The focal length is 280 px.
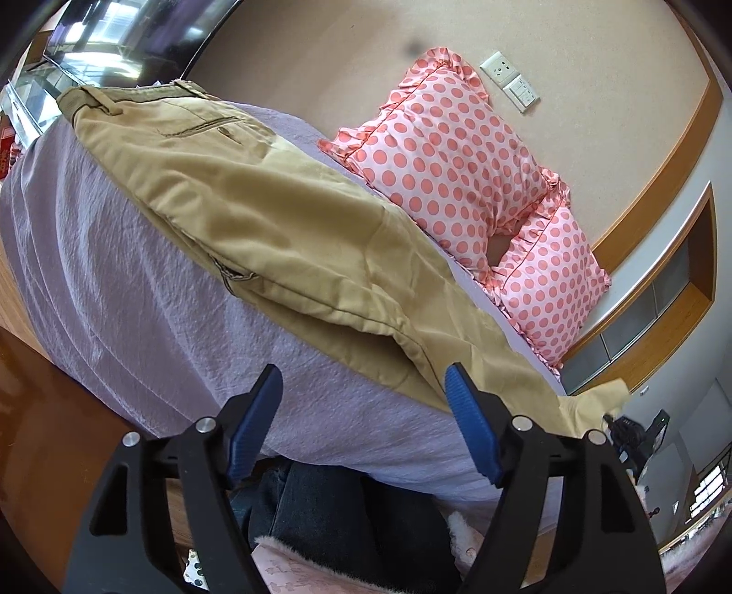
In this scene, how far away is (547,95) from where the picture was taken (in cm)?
50.2

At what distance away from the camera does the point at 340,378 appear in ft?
0.551

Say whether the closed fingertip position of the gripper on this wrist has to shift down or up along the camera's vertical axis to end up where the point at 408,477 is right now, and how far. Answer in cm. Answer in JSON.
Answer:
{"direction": "down", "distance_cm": 17.7}

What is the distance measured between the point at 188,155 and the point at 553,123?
869mm

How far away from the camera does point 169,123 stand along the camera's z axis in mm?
125

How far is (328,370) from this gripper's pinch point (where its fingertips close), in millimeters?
41

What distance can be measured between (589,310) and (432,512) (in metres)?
0.766

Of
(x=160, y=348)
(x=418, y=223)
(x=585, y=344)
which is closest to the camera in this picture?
(x=160, y=348)

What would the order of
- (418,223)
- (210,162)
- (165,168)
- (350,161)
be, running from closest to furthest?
(165,168), (210,162), (350,161), (418,223)

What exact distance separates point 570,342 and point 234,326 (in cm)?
88.7

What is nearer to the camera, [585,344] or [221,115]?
[221,115]

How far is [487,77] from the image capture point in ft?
1.675

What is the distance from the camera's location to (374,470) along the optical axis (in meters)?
0.277

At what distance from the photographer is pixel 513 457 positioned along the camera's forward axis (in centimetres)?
6.2

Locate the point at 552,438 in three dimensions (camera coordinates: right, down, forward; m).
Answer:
(0.059, 0.044, 0.065)

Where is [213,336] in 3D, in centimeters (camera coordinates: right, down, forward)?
(-9.4, 2.4, 15.7)

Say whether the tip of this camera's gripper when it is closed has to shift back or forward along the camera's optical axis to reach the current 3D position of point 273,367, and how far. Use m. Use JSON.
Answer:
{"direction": "back", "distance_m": 0.029}

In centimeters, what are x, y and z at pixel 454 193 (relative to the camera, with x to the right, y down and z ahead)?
(18.8, -21.7, 53.8)

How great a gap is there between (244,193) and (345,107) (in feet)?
2.063

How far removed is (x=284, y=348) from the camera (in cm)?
15.7

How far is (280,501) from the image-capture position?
0.317m

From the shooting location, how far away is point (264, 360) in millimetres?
163

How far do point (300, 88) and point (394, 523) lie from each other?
0.948 meters

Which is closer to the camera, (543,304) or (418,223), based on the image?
(418,223)

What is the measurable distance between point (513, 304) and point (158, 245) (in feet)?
2.345

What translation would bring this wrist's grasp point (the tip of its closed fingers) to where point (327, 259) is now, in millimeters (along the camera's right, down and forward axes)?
(-20, -56, 23)

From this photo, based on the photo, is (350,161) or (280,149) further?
(350,161)
